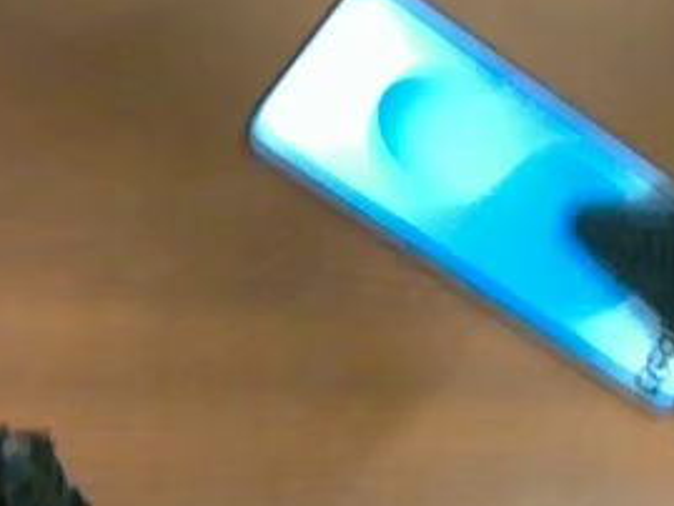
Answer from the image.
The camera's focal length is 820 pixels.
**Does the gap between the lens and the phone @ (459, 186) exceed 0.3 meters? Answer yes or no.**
No

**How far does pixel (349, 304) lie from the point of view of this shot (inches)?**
About 18.2 inches

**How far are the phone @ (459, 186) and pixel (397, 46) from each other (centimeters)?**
About 5.0 centimeters

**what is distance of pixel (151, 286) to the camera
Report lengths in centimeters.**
About 42.3 centimeters

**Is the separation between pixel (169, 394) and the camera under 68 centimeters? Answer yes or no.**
Yes

